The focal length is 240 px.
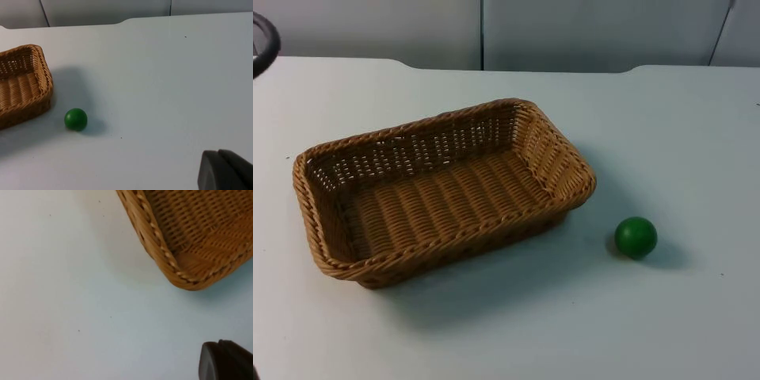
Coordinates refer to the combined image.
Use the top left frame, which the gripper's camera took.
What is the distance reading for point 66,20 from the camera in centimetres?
81.9

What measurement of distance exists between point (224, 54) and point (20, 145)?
513 millimetres

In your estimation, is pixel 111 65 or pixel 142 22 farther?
pixel 142 22

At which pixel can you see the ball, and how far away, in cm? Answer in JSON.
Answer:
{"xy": [76, 119], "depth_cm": 45.6}

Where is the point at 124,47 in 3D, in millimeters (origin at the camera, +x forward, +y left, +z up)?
(660, 3, 147)

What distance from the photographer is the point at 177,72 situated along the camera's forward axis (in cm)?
57.7

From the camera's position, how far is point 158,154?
17.07 inches

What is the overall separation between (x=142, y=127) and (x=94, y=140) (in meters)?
0.10

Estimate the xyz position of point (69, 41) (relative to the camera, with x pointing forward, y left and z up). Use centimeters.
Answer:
(69.9, 16.2, 17.4)

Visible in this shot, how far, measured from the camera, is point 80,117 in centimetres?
46.1

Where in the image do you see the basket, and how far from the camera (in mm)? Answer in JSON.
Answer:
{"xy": [24, 83], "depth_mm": 572}

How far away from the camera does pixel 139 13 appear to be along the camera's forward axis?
0.80 m

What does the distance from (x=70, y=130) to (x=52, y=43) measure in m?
0.33

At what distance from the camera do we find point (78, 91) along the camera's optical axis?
55.9 cm

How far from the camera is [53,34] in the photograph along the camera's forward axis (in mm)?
732

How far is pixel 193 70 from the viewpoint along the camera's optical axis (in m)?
0.57

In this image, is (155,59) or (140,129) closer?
(140,129)

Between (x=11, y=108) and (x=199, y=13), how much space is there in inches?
25.17

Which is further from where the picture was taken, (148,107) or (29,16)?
(29,16)
